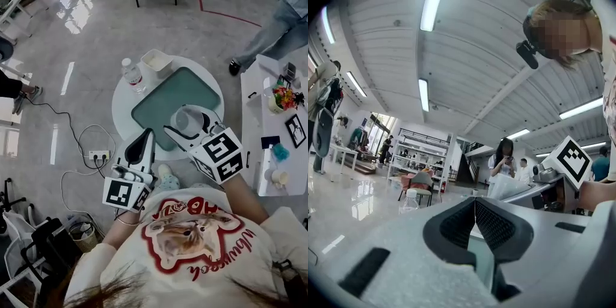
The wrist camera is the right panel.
- estimated depth of the bottle @ (408,201): 0.8 feet.
- camera range to point (474,159): 19.4 feet.
- point (470,164)/point (408,82) farther from lens: Point (470,164).
